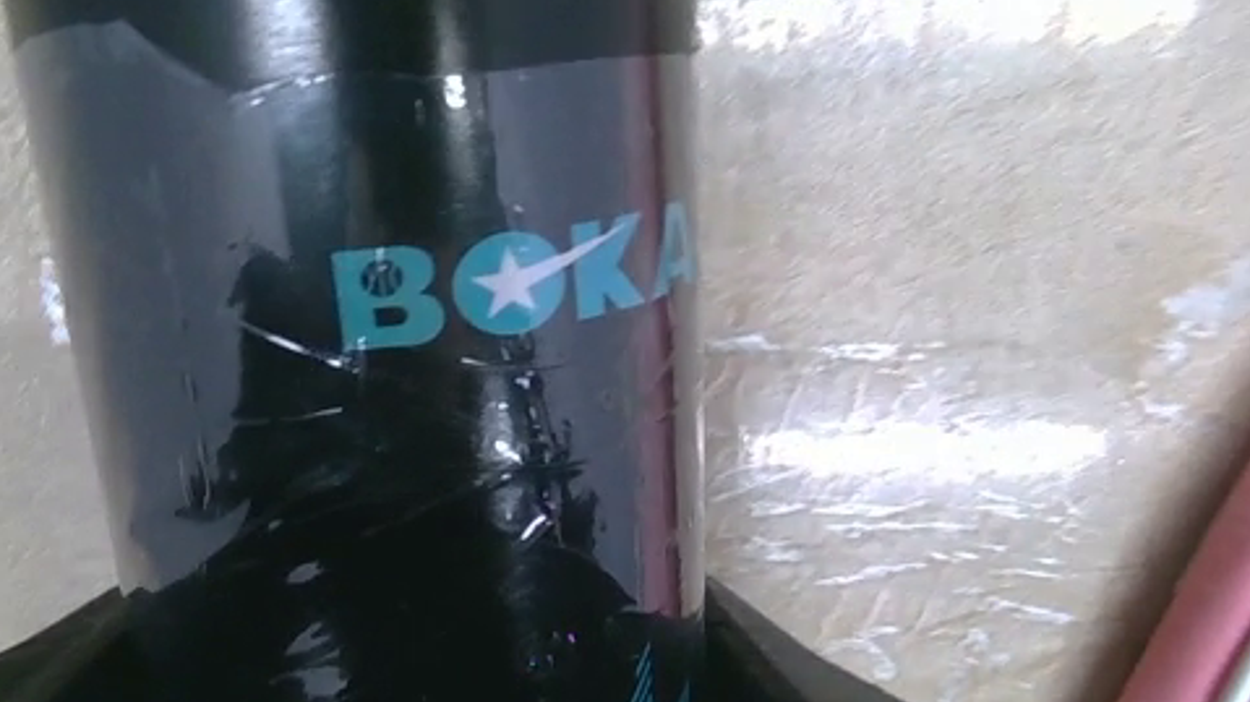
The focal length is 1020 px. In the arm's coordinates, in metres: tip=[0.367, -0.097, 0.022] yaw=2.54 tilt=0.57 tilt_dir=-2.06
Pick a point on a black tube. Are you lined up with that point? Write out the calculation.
Black tube: pixel (353, 40)
Where the gripper would land: (438, 588)
Error right in the picture ~ 0.001 m
Error up in the picture ~ 0.070 m
Picture right, in the arm's axes = (cos(yaw), sin(yaw)) = (cos(2.54), sin(2.54)) = (-0.824, 0.566)
Picture up, in the arm's axes = (-sin(yaw), cos(yaw)) = (-0.566, -0.824)
Move = error right * picture right + error up * picture up = 0.001 * (-0.824, 0.566) + 0.070 * (-0.566, -0.824) = (-0.040, -0.057) m
Target = tip + move = (0.367, -0.097) + (-0.040, -0.057) = (0.327, -0.154) m
Distance to move = sqrt((-0.040)**2 + (-0.057)**2) = 0.070 m
Lined up (within 0.02 m)? 0.070 >= 0.02, so no
